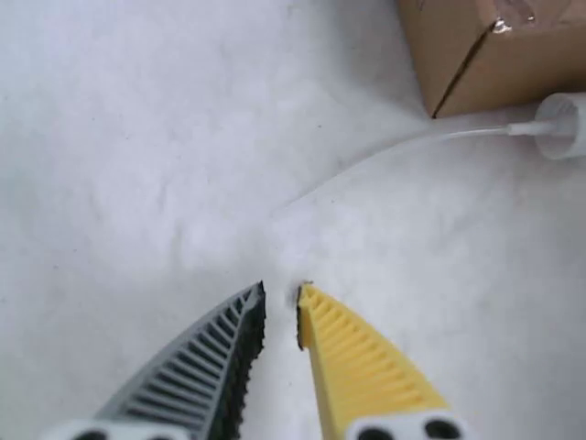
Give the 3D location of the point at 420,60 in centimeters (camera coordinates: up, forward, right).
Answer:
(6.6, 17.0, 5.2)

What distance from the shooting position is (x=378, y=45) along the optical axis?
0.183m

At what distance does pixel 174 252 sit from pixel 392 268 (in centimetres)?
8.6

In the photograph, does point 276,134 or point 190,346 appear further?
point 276,134

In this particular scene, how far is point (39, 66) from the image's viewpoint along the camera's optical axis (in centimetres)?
18.7

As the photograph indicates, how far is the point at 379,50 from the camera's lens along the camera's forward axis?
7.16 inches

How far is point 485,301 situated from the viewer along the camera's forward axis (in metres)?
0.158

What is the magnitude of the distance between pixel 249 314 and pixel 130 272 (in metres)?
0.068

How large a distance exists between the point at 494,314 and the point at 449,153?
6.6cm

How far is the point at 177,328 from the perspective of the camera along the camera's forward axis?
0.520 feet

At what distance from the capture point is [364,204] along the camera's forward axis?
0.167 meters

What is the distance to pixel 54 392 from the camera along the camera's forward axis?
0.513 ft

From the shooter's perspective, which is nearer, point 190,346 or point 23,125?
point 190,346

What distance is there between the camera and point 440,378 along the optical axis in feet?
0.500

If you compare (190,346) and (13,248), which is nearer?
(190,346)

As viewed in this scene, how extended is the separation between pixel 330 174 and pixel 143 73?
0.095m

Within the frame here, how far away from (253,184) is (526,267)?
112mm

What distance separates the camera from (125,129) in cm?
17.8

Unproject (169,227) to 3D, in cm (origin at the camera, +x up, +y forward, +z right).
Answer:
(-0.2, 16.8, -5.0)

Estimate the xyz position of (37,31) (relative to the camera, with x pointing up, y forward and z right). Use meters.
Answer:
(0.088, 0.192, -0.119)

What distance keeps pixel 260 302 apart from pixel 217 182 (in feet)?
0.209
